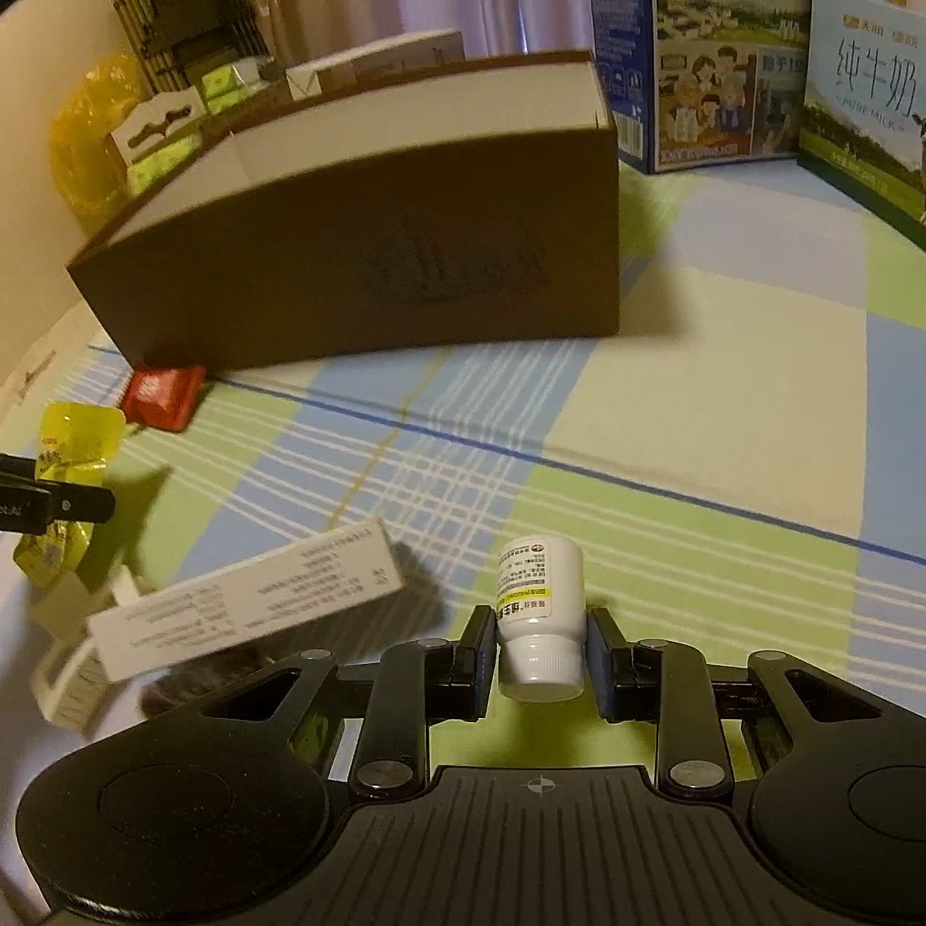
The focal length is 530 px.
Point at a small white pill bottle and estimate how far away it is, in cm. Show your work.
Position in the image: (541, 612)
Edges: (540, 536), (540, 703)
Apparent size = 703 − 536 = 167 px
True size ≈ 4.4 cm
Depth = focal length × true size / apparent size = 530 × 4.4 / 167 = 14.0 cm
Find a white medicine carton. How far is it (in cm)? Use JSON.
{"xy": [256, 598], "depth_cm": 15.9}
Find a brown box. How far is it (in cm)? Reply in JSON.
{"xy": [371, 249], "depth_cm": 23.1}
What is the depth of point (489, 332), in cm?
27.7
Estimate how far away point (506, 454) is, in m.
0.240
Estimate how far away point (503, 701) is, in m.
0.177
